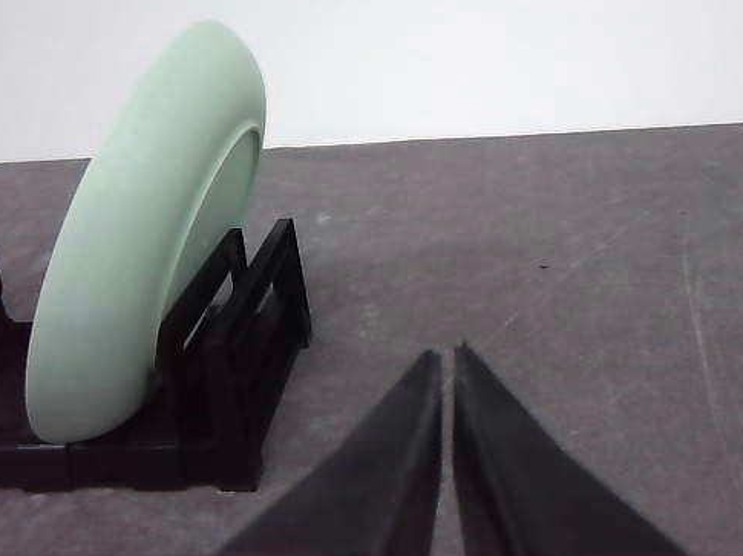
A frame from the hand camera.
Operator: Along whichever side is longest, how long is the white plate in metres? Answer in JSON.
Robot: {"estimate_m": 0.174}
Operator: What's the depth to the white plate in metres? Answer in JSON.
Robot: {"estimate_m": 0.250}
